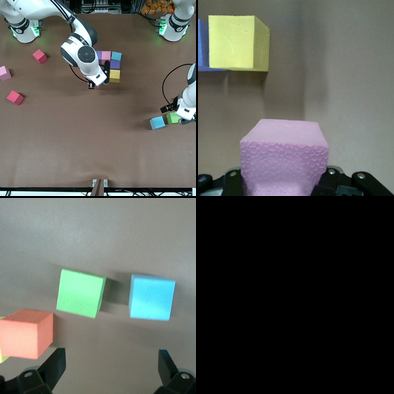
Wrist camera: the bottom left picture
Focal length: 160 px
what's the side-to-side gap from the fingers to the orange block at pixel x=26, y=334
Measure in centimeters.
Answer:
Left by 14.0 centimetres.
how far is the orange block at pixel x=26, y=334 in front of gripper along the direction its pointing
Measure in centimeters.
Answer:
About 8.2 centimetres.
